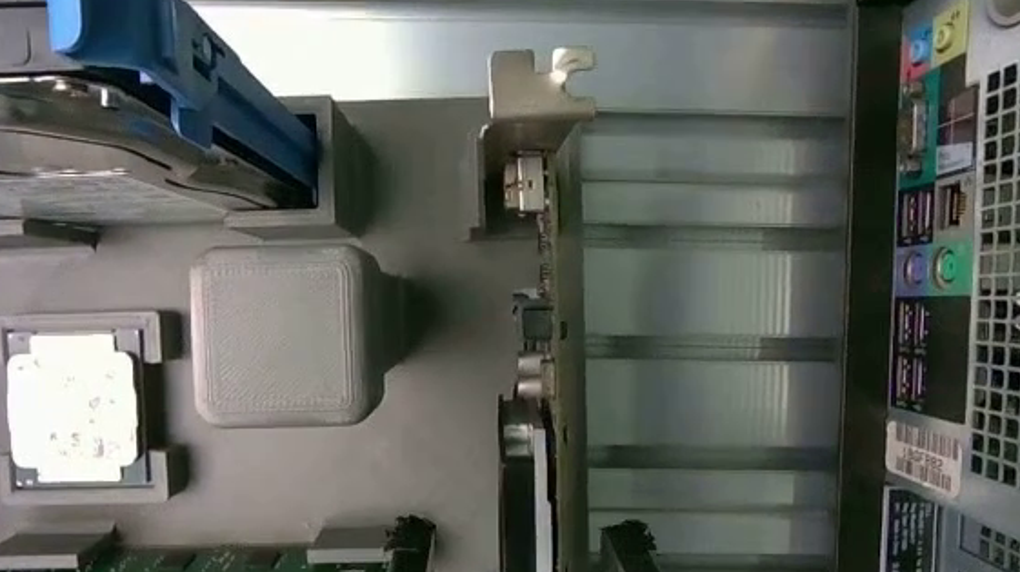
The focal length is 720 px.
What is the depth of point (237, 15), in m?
0.253
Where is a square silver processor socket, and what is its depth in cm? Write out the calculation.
Location: (84, 374)
Edge pixels: (85, 315), (94, 502)
Size in the image = √((94 − 85)² + (502 − 315)²) = 187 px
True size ≈ 6.4 cm
Depth = focal length × true size ÷ size in the image = 720 × 6.4 ÷ 187 = 24.6 cm
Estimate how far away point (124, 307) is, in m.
0.252
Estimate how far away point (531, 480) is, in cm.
17.8
